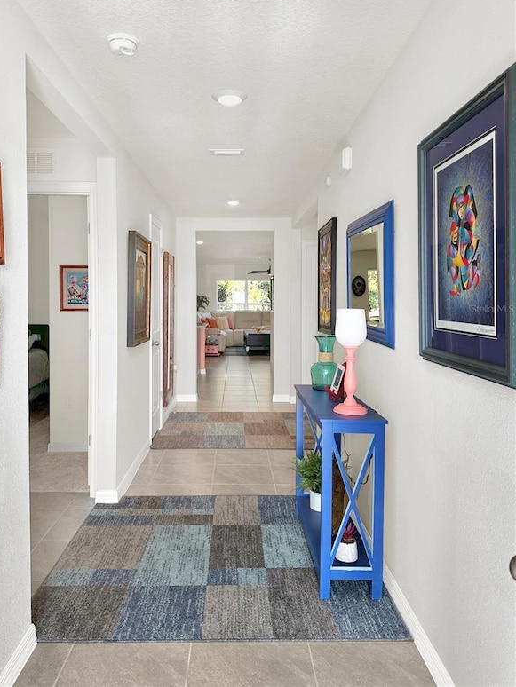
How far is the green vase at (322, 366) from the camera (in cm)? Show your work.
Endpoints: (328, 334), (320, 390)
Physical size ≈ 34.6 cm
Size in pixels = √((328 − 320)² + (390 − 334)²) = 57 px
Focal length ≈ 510 px
Distance = focal length × physical size / size in pixels = 510 × 34.6 / 57 = 309.6 cm
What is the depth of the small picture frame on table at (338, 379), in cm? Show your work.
Endpoints: (344, 363), (333, 394)
Physical size ≈ 17.6 cm
Size in pixels = √((344 − 333)² + (394 − 363)²) = 33 px
Distance = focal length × physical size / size in pixels = 510 × 17.6 / 33 = 272.0 cm
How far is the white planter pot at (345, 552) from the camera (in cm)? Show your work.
Endpoints: (335, 553), (358, 553)
Physical size ≈ 10.8 cm
Size in pixels = 358 − 335 = 23 px
Distance = focal length × physical size / size in pixels = 510 × 10.8 / 23 = 239.5 cm
